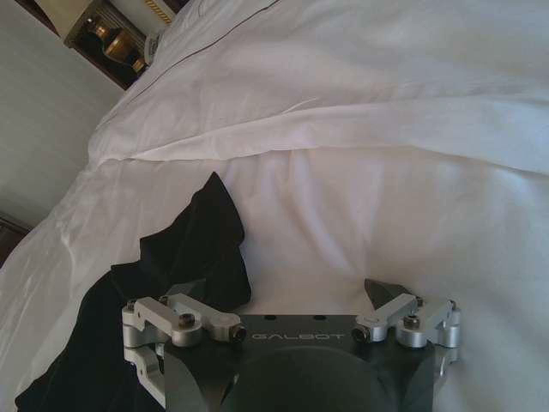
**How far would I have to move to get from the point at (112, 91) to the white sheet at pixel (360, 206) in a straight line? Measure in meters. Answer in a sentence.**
The straight-line distance between the point at (112, 91) and the white sheet at pixel (360, 206) is 3.634 meters.

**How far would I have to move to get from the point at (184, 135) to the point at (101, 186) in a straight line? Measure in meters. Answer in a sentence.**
The straight-line distance between the point at (184, 135) and the point at (101, 186) is 0.401 meters.

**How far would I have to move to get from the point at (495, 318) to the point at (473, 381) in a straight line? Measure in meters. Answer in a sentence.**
The straight-line distance between the point at (495, 318) and the point at (473, 381) is 0.029 meters.

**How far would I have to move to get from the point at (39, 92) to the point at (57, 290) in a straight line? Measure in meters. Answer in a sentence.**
The straight-line distance between the point at (39, 92) and the point at (57, 290) is 3.111 meters.

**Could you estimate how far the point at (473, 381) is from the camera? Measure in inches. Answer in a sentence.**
The camera sees the point at (473, 381) at a depth of 5.7 inches.

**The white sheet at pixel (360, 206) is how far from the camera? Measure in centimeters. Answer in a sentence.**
From where the picture was taken, the white sheet at pixel (360, 206) is about 22.0 centimeters away.

